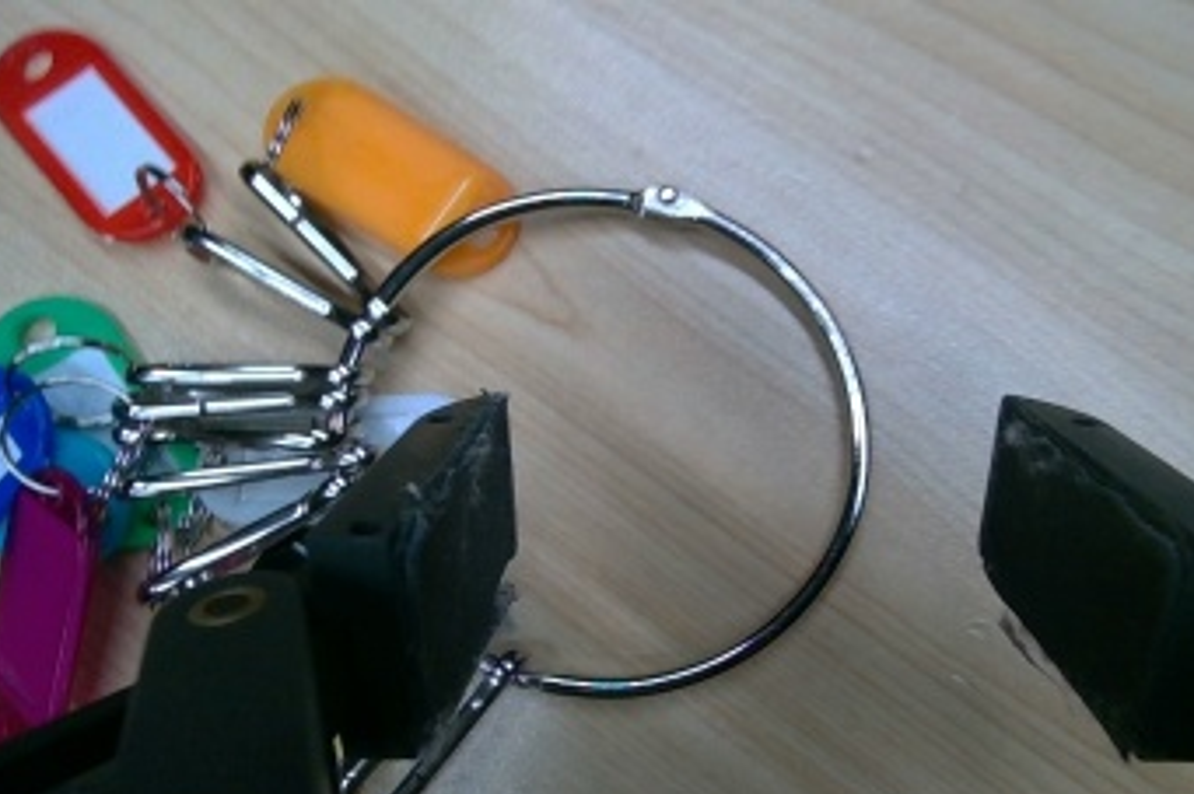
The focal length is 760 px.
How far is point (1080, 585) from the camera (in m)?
0.080
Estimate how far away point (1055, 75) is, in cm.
14.3
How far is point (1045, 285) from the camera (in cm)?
13.8
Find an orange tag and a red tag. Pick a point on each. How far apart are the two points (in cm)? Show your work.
Orange tag: at (376, 166), depth ≈ 13.3 cm
Red tag: at (89, 134), depth ≈ 13.4 cm
Gap in the image plane ≈ 5.2 cm
Depth gap = 13.4 - 13.3 = 0.1 cm
Total distance = sqrt(gap in the image plane^2 + depth gap^2) = sqrt(5.2^2 + 0.1^2) = 5.2 cm
